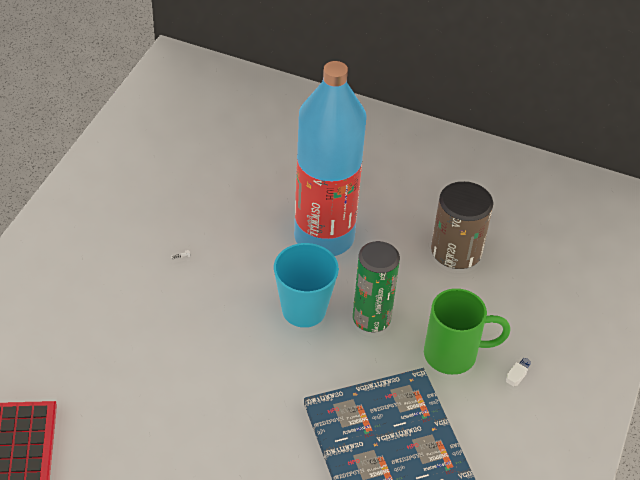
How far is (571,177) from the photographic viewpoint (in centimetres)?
181.2

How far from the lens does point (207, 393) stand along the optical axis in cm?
152.5

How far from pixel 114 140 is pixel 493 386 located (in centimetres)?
69.7

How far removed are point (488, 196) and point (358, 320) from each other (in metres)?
0.248

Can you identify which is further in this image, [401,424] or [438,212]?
[438,212]

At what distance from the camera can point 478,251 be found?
1662mm

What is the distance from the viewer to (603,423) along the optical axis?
1.521 m

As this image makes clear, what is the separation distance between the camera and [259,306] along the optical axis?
63.86 inches

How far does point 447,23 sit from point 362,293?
0.458 m

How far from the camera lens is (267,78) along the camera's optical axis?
193.2 centimetres

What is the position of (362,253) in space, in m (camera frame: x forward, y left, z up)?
(1.516, -0.054, -0.017)

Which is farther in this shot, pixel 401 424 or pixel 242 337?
pixel 242 337

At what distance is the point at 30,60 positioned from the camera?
10.648 feet

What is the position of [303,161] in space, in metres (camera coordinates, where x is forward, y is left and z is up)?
(1.567, 0.022, 0.104)

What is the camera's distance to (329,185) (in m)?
1.575

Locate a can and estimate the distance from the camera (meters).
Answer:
(375,286), 1.523 meters

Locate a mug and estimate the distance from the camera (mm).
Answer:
(458, 344), 1510 mm

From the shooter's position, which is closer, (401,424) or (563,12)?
(401,424)

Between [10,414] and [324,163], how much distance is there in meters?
0.507
